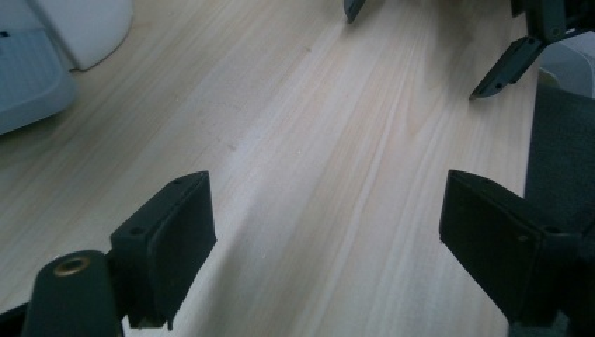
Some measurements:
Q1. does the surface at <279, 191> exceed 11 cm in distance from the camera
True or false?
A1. true

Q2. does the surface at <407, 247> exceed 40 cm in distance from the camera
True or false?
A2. false

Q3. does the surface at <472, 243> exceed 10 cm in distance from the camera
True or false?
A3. false

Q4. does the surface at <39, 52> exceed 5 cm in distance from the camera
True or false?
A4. true

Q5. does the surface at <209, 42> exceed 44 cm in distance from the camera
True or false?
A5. false

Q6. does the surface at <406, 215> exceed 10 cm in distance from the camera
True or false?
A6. true

